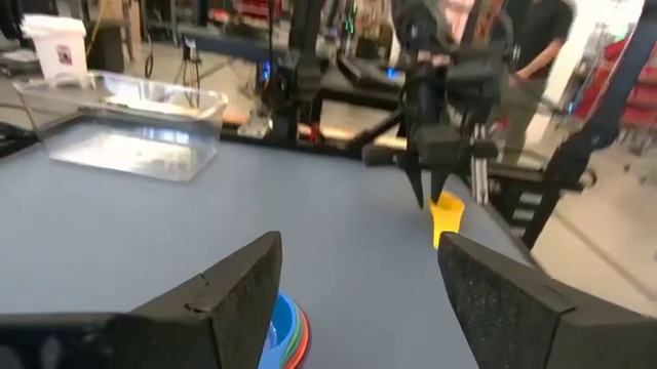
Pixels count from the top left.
Query: whether the surface at [72, 128] is farther from the viewer than the surface at [461, 85]
Result: yes
Query: How far apart are the surface at [72, 128] and the surface at [603, 26] in real space, point to point?
Result: 494.0 cm
Query: The surface at [438, 117] or the surface at [163, 108], farther from camera?
Result: the surface at [163, 108]
Query: Please report the distance between the lens and the surface at [559, 215].
Result: 273.8 cm
Query: The surface at [438, 117] from the surface at [163, 144], distance?
Result: 40.6 cm
